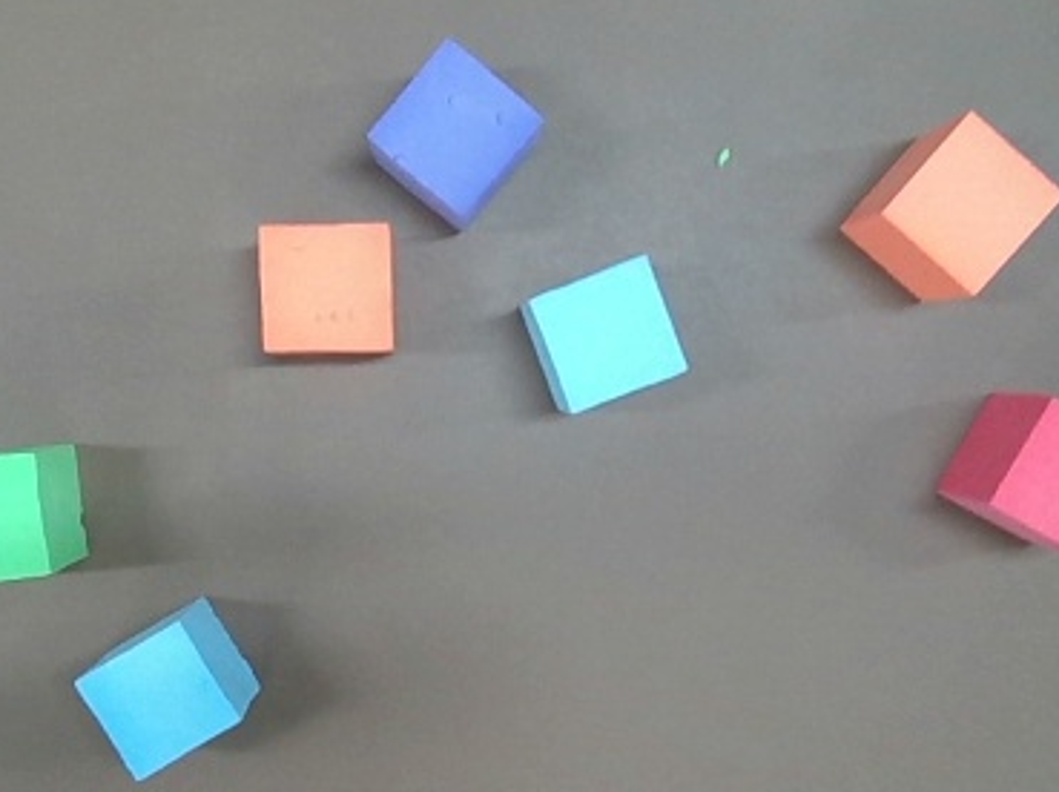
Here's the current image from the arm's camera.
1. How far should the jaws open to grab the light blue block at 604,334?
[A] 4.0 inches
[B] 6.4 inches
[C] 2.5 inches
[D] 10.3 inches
[C]
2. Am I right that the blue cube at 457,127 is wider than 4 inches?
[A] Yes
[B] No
[B]
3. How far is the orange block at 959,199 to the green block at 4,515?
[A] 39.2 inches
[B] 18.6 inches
[B]
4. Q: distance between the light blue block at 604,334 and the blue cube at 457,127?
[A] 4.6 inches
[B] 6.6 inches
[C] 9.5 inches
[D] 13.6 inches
[A]
